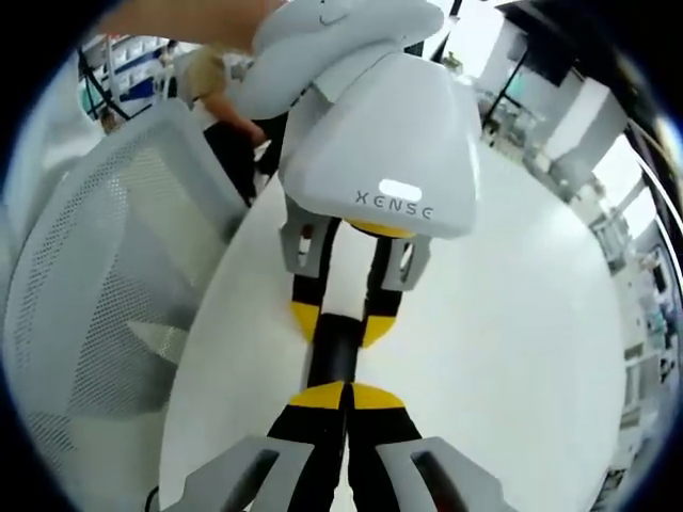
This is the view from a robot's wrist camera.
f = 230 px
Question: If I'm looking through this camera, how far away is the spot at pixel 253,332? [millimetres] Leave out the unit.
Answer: 185

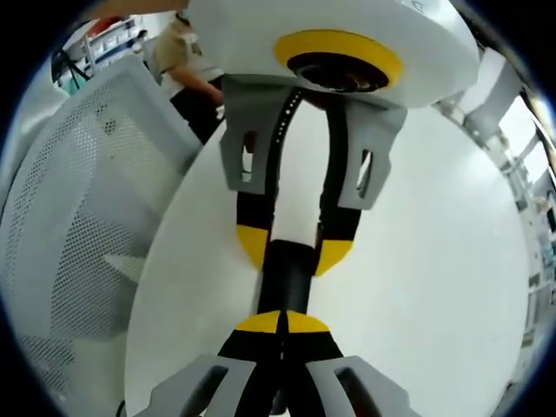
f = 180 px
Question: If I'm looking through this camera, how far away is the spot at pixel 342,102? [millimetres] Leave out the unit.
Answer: 67

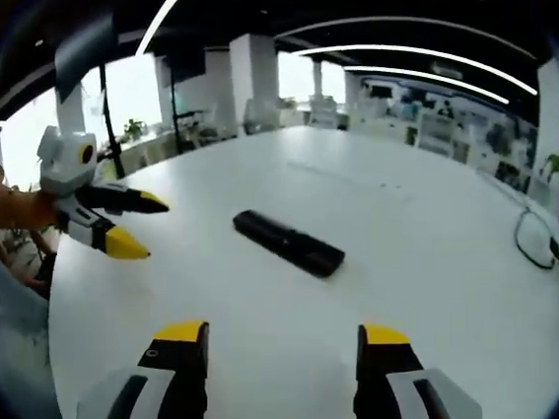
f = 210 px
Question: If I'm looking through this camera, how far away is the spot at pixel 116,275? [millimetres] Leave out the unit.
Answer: 201

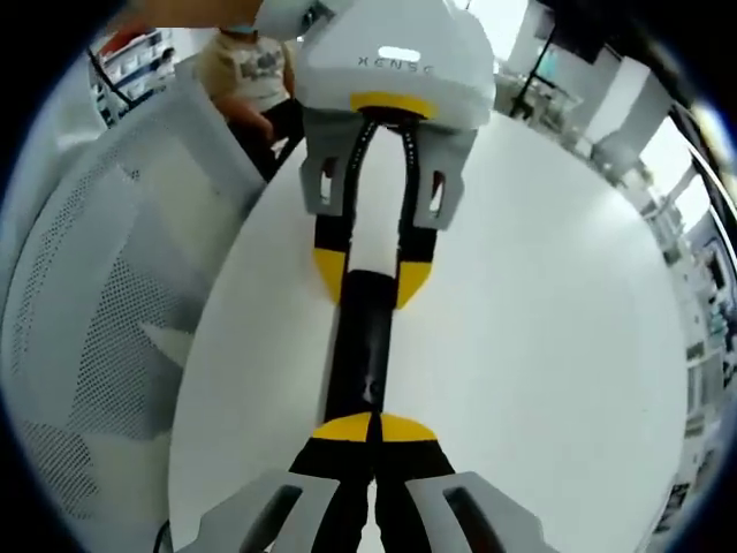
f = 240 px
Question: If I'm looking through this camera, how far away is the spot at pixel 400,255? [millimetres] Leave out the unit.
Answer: 148

